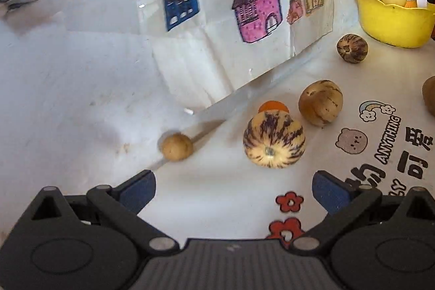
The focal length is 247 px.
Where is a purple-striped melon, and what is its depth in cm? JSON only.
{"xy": [273, 140], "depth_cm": 18.7}
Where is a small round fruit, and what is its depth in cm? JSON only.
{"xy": [176, 146], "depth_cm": 21.3}
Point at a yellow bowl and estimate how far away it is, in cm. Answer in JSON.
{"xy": [395, 25], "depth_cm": 36.8}
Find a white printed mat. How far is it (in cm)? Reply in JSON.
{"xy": [380, 148], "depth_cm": 21.5}
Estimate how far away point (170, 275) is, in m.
0.048
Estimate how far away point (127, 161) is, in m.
0.201
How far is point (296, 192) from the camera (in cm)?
18.9
